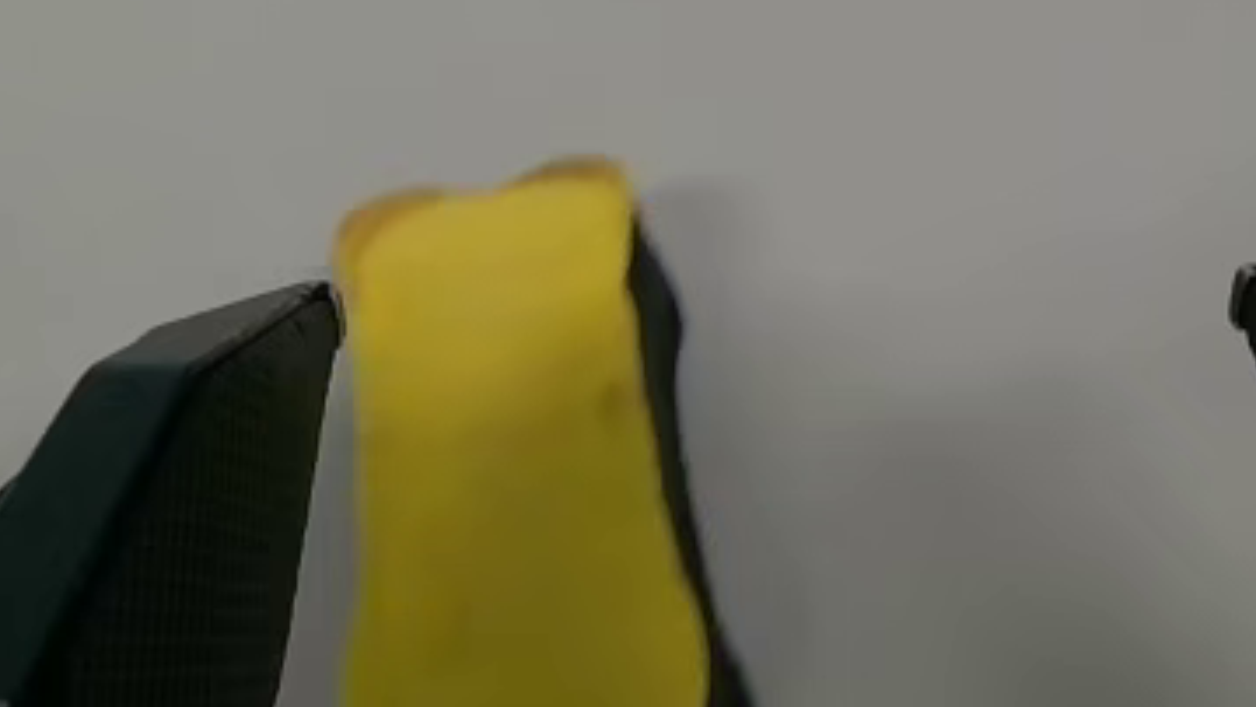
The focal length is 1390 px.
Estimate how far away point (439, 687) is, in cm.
12.6
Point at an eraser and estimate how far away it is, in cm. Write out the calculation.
Position in the image: (523, 509)
Edge pixels: (358, 551), (688, 489)
Size in pixels = √((688 − 358)² + (551 − 489)²) = 336 px
Actual size ≈ 3.3 cm
Depth = focal length × actual size / size in pixels = 1390 × 3.3 / 336 = 13.7 cm
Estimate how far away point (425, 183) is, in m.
0.181
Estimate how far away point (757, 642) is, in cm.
14.6
